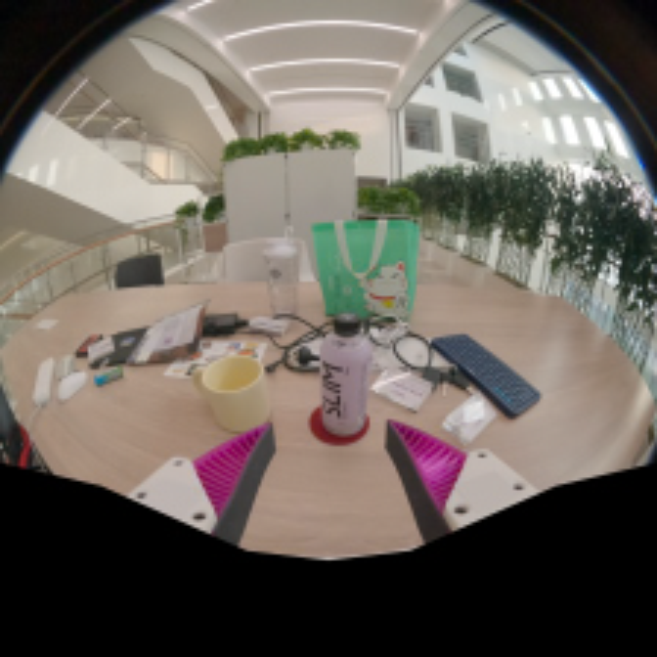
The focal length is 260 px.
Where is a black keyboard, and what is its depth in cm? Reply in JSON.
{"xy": [485, 371], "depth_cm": 45.0}
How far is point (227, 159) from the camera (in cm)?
236.0
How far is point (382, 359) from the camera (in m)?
0.505
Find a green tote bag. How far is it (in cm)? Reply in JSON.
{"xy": [373, 259], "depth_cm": 59.7}
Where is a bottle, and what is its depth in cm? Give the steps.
Location: (347, 373)
Opposite edges: (324, 375), (368, 375)
Apparent size = 368 - 324 = 44 px
True size ≈ 5.4 cm
Depth = focal length * true size / apparent size = 260 * 5.4 / 44 = 31.9 cm
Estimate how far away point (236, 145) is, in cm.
229.4
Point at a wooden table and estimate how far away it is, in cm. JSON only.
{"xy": [529, 441], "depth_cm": 28.2}
